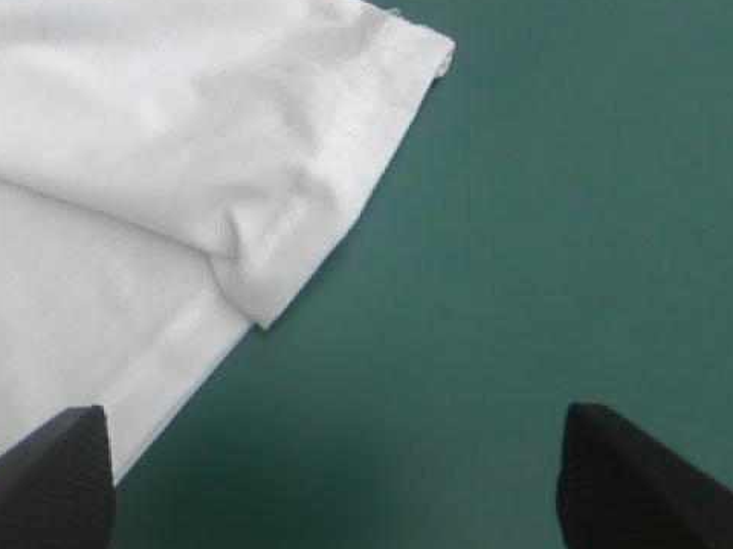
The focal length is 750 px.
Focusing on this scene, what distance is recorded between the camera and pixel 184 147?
0.804 feet

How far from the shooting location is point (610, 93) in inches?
11.08

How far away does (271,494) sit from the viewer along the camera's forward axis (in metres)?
0.229

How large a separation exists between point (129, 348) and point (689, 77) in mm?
223

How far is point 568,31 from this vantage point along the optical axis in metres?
0.286

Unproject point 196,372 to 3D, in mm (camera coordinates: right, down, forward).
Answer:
(-53, 31, 233)

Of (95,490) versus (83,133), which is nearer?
(95,490)

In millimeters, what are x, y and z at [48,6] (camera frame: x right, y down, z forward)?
(-107, -90, 248)

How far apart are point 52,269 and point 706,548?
0.205 m

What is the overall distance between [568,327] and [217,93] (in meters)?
0.142

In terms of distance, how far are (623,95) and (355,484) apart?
169 mm

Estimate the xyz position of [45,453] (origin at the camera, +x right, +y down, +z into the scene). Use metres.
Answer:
(-0.042, 0.024, 0.098)

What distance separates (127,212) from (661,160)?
188mm

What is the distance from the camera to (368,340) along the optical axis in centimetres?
24.6

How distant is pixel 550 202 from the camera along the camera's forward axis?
0.876 feet

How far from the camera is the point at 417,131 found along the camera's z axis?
265 millimetres

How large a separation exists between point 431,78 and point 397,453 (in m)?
0.127

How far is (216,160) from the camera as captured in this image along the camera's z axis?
243 mm

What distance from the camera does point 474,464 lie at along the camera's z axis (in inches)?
9.57

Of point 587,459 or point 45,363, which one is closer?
point 587,459
